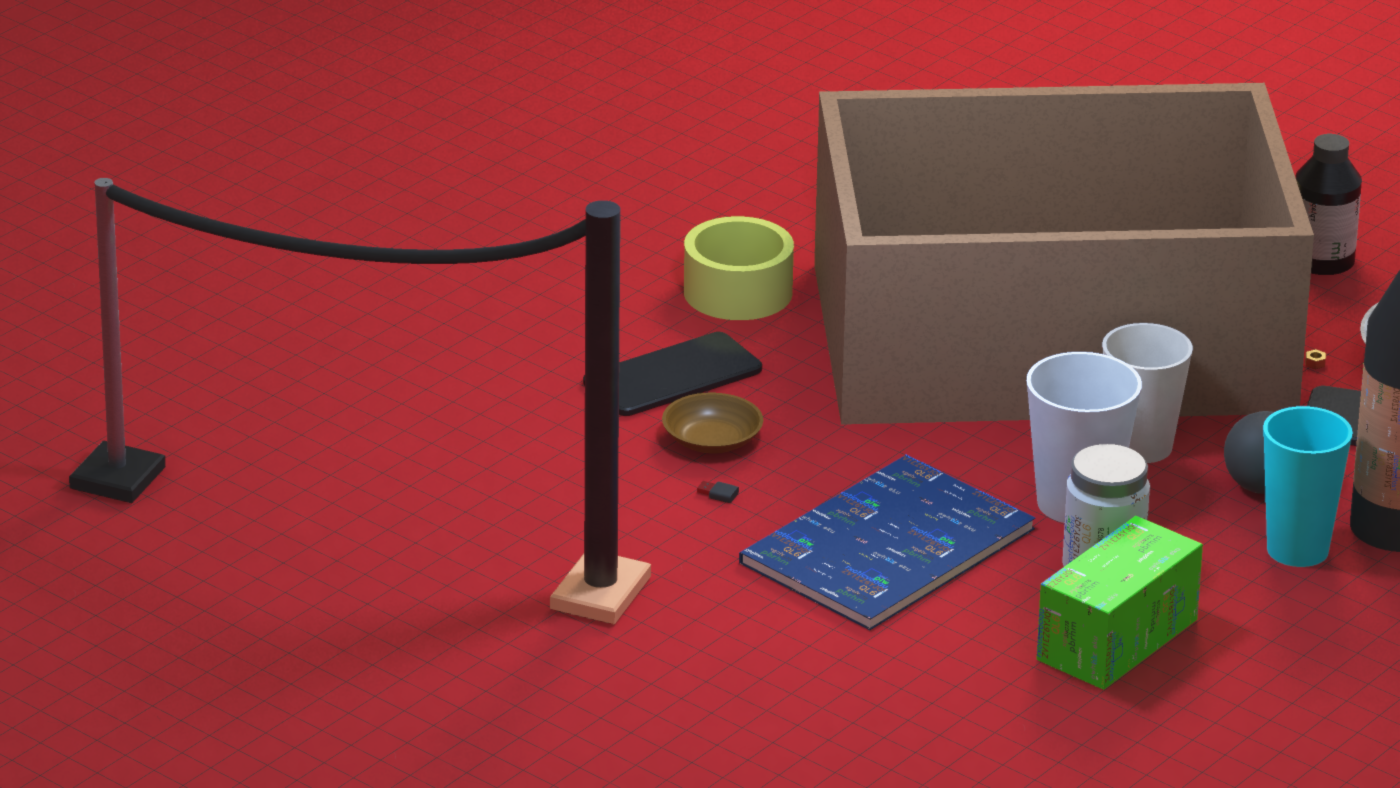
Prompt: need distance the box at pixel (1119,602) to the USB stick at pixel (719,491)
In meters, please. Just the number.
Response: 0.40

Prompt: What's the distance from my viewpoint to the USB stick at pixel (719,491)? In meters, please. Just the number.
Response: 4.48

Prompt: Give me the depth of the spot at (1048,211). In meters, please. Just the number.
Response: 4.78

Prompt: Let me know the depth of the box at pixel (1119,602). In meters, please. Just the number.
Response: 4.24

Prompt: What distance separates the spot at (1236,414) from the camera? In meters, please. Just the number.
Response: 4.61

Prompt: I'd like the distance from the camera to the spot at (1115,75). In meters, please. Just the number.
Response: 5.11

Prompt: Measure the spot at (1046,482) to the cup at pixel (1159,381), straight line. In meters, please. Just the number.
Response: 0.13

